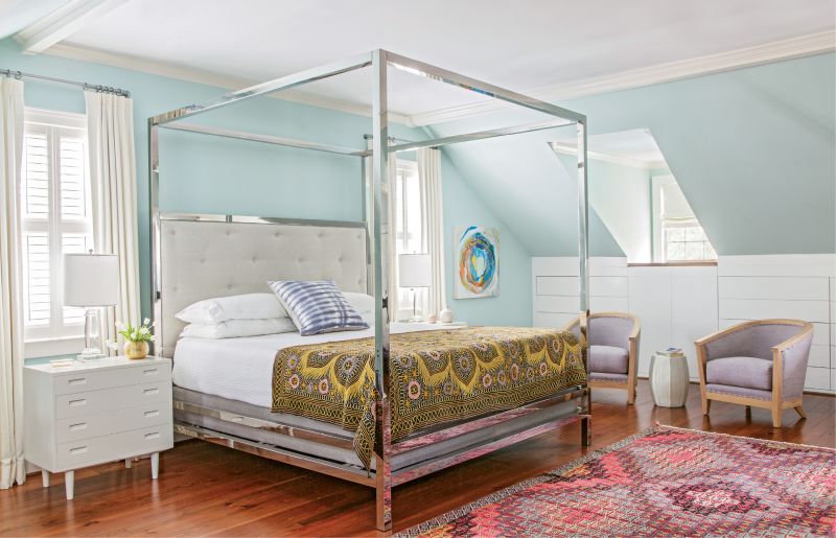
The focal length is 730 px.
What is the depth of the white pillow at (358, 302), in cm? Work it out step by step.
Endpoints: (343, 296), (374, 299)
Actual span ≈ 23.2 cm
Span in pixels = √((374 − 343)² + (299 − 296)²) = 31 px
Distance from the camera = focal length × actual span ÷ span in pixels = 730 × 23.2 ÷ 31 = 546.3 cm
